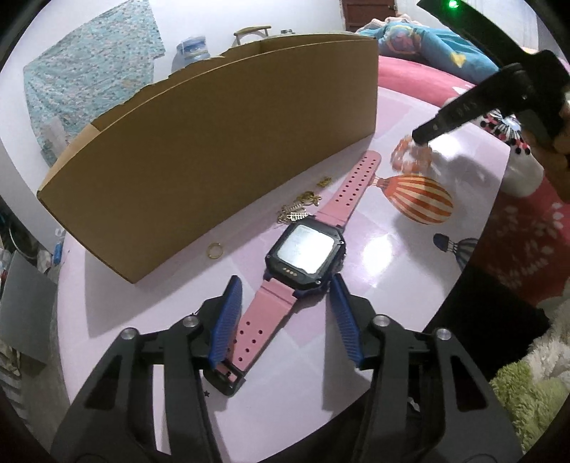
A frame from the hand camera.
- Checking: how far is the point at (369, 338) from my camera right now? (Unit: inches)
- The depth is 2.7 in.
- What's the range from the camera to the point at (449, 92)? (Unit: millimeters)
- Somewhere near 228 mm.
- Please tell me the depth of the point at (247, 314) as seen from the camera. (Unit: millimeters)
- The point at (247, 314) sits about 116 mm away.
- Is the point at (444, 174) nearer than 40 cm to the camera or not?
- yes
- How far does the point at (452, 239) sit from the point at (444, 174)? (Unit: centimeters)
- I get 7.7 cm.
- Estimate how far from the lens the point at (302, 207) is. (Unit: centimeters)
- That's 17.1 cm.
